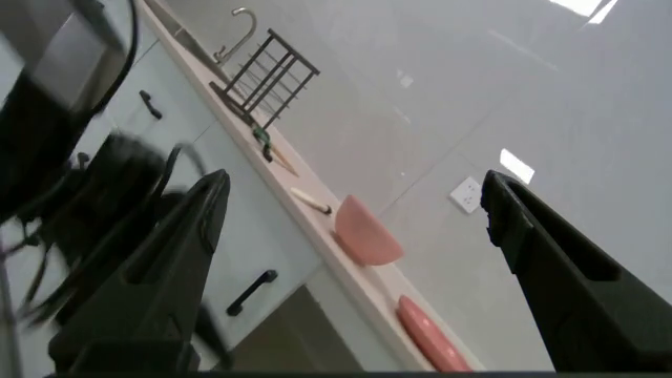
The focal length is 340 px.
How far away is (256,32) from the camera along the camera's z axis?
168.3cm

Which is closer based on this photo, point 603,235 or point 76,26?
point 76,26

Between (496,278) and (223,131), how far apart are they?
0.826 meters

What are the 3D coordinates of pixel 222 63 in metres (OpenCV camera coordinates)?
(-0.477, -0.549, 1.465)

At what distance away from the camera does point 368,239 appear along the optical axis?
565mm

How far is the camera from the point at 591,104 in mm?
1011

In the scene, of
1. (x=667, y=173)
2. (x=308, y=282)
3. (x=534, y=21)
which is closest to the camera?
(x=308, y=282)

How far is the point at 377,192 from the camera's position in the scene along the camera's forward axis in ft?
3.931

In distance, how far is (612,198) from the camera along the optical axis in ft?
3.019

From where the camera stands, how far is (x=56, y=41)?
288mm

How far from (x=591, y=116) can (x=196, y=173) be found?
3.621 ft

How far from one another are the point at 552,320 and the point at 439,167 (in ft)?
3.604

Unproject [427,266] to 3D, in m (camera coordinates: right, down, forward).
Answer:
(0.291, 0.231, 1.055)

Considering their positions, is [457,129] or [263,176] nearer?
[263,176]

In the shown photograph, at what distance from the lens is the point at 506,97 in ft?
3.673

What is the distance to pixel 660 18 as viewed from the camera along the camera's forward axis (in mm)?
1006

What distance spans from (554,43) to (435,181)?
59.8 cm

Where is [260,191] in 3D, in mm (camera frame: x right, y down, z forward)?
(-131, 1, 624)

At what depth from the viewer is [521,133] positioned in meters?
1.066

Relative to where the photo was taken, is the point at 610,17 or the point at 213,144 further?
the point at 610,17

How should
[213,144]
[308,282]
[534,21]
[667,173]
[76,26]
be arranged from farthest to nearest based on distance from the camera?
[534,21], [667,173], [213,144], [308,282], [76,26]

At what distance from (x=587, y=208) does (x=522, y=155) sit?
0.225 meters

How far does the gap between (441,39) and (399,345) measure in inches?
46.82
